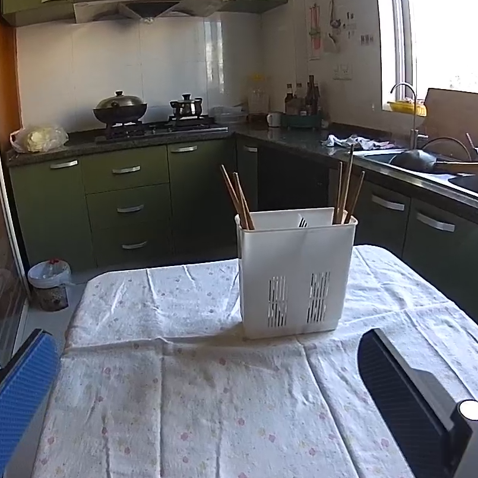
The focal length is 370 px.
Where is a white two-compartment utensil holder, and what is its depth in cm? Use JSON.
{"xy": [294, 270], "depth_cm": 42.6}
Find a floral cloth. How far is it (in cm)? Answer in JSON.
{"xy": [208, 471], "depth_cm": 28.3}
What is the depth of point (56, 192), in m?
1.827
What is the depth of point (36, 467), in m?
0.276
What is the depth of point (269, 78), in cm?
242.8
